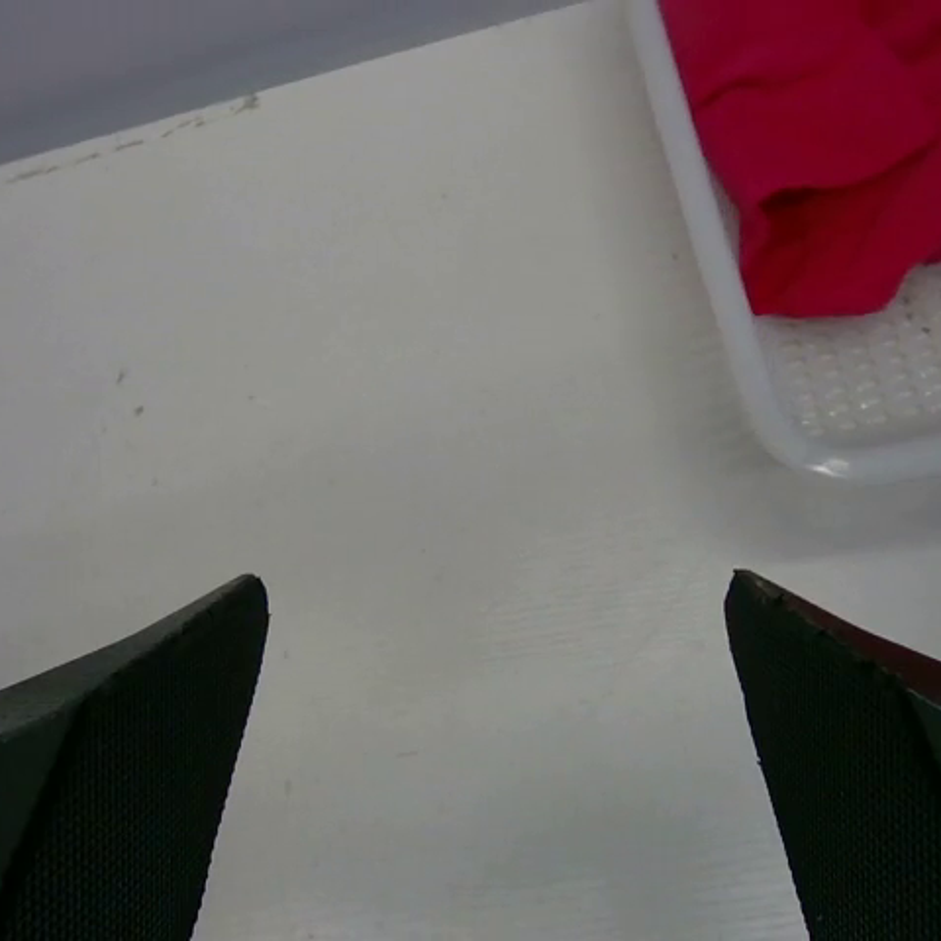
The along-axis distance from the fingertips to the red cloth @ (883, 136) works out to 0.279 m.
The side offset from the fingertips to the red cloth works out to 0.182 m to the right.
